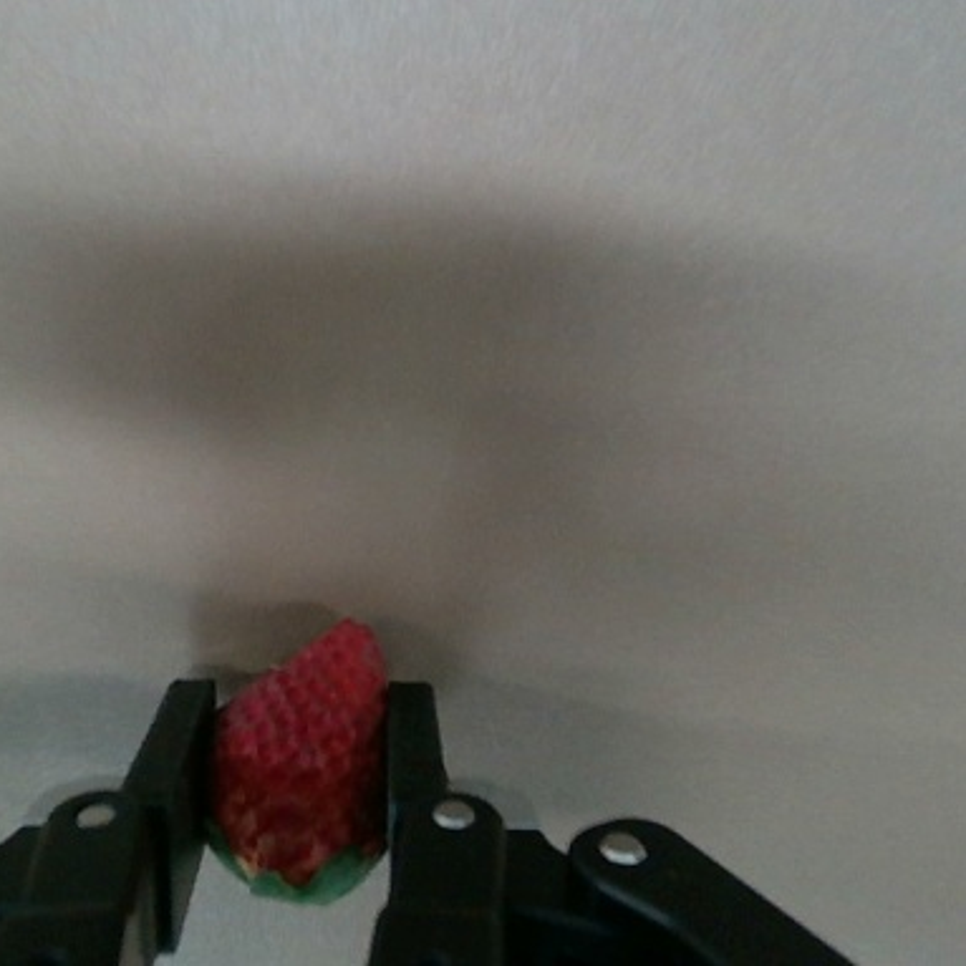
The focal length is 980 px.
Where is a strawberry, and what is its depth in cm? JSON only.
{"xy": [296, 778], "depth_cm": 13.3}
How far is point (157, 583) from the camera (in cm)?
15.1
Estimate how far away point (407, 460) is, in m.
0.145
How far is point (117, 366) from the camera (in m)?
0.141
